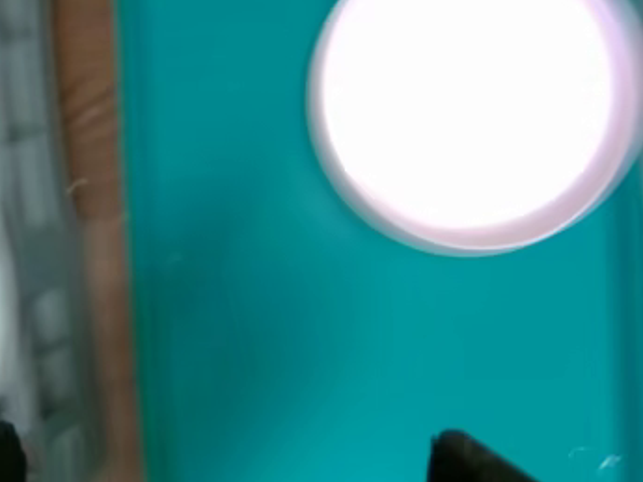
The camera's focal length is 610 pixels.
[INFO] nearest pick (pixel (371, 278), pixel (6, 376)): pixel (6, 376)
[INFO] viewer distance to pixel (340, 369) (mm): 380
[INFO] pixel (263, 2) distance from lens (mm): 367
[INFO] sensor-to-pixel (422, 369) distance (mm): 386
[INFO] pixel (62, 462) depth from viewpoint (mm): 293
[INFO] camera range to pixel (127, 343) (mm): 369
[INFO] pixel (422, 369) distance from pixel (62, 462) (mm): 216
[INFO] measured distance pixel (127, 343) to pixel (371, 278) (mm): 158
